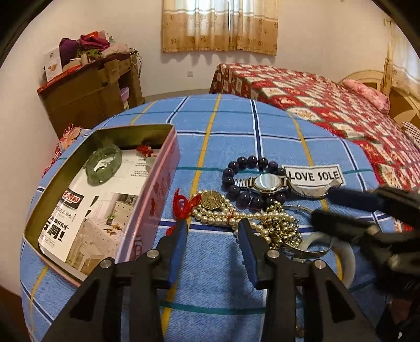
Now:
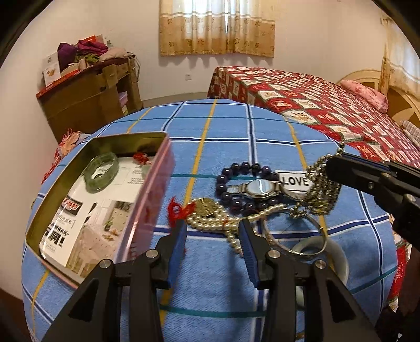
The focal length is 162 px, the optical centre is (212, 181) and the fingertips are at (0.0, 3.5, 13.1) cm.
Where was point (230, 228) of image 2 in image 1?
[235, 223]
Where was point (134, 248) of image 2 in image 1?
[138, 241]
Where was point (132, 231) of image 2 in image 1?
[136, 225]
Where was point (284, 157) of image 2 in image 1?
[290, 152]
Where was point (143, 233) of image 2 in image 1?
[148, 227]
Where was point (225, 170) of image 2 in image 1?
[232, 164]
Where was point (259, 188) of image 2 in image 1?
[267, 183]
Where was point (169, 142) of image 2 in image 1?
[175, 134]
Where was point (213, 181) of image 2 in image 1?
[219, 174]
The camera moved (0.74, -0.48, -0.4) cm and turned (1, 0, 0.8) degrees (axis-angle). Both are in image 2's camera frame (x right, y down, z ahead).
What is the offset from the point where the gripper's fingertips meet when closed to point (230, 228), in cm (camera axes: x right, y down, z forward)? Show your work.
In image 1: (235, 223)
Lens distortion: small
Corrected for the turn = (235, 223) rotated by (-1, 0, -0.8) degrees = (236, 226)
Disparity in x = 236 − 230 = 6 px, too small to triangulate
Estimated depth ≈ 14.9 cm
Right of the camera ≈ 1.8 cm
Down from the camera ≈ 4.5 cm
From the fingertips = (right, down, depth) − fingertips = (1.8, 4.5, 14.9) − (0.0, 3.5, 13.1) = (1.8, 1.0, 1.8) cm
If I closed now, would that point be between the fingertips? maybe
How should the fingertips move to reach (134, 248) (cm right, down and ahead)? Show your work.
In image 1: (138, 241)
Lens distortion: too large to triangulate
Estimated depth ≈ 11.2 cm
Right of the camera ≈ -6.3 cm
Down from the camera ≈ 5.4 cm
From the fingertips = (right, down, depth) − fingertips = (-6.3, 5.4, 11.2) − (0.0, 3.5, 13.1) = (-6.3, 1.9, -1.9) cm
If I closed now, would that point be between the fingertips? no
